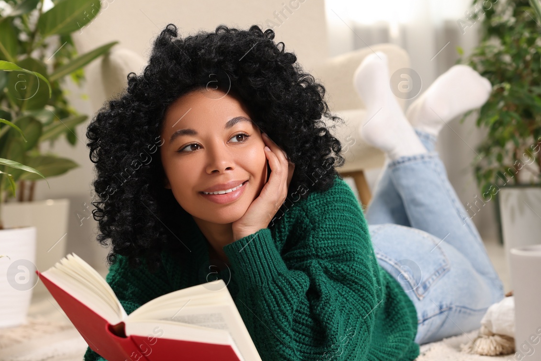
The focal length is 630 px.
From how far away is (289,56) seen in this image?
844mm

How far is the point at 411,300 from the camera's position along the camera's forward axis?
1006mm

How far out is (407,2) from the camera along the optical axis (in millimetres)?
2699

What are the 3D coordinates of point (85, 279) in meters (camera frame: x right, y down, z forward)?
(-0.18, 0.10, 0.62)

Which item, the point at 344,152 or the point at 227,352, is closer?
the point at 227,352

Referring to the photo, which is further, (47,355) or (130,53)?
(130,53)

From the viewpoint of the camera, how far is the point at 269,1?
1.86m

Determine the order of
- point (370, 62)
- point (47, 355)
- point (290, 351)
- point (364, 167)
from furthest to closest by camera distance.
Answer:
point (364, 167)
point (370, 62)
point (47, 355)
point (290, 351)

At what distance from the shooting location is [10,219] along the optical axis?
1840 mm

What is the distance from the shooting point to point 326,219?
2.64 ft

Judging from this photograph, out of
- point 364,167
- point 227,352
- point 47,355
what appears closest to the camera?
point 227,352

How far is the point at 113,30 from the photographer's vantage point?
1.61 meters

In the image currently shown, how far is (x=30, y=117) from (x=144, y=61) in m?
0.27

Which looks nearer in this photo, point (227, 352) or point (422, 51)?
point (227, 352)

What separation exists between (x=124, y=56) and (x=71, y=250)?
1274mm

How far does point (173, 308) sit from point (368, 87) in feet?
2.80

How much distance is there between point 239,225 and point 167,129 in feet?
0.49

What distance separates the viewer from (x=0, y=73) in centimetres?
138

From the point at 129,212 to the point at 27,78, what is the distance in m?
0.80

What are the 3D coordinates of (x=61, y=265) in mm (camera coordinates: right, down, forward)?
(-209, 85, 640)

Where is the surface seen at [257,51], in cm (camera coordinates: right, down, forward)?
(-2, -17, 81)

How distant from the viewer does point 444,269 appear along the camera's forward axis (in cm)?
110

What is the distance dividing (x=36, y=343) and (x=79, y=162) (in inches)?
49.9
